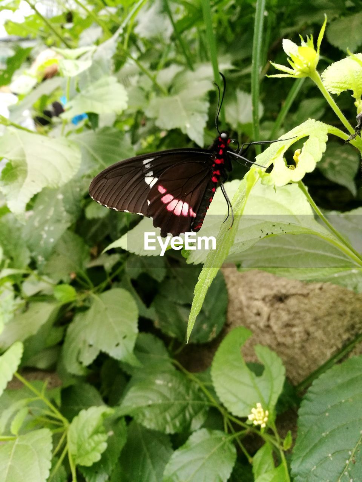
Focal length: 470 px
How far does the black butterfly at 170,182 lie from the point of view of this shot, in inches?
Around 6.1 in.
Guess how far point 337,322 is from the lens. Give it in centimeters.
Close to 16.9 cm.
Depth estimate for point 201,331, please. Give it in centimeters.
It's about 19.6 cm away.
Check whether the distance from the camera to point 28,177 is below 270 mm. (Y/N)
Y
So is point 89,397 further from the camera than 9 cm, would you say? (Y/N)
Y
